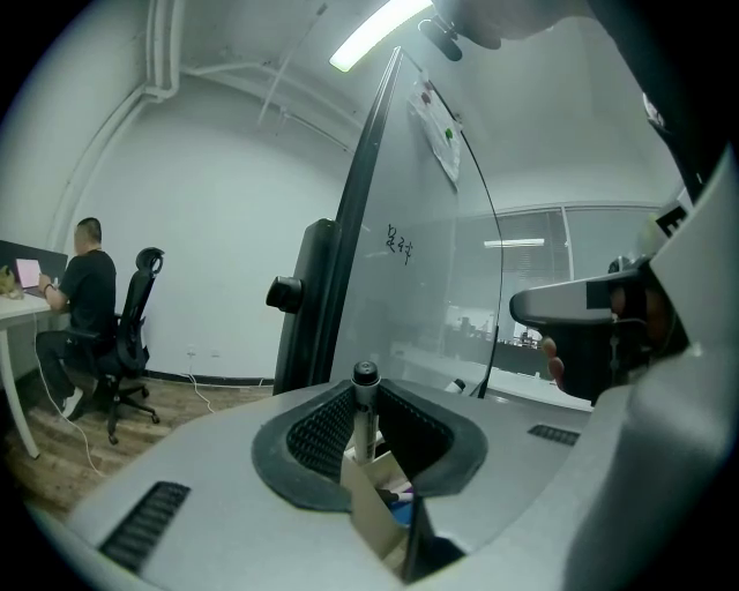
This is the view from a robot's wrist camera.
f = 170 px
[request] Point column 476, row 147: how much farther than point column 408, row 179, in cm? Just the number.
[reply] 150.1
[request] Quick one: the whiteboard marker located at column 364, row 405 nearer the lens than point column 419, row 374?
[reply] yes
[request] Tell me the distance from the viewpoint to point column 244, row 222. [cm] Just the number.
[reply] 153.4
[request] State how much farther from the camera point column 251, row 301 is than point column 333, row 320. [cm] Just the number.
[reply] 154.6
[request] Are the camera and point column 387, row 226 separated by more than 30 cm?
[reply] no
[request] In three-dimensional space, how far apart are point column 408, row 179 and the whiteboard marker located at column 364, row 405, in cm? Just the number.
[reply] 24.0
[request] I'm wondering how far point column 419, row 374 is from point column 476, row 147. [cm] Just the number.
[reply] 292.0
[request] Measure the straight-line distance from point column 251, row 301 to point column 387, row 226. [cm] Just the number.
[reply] 197.0
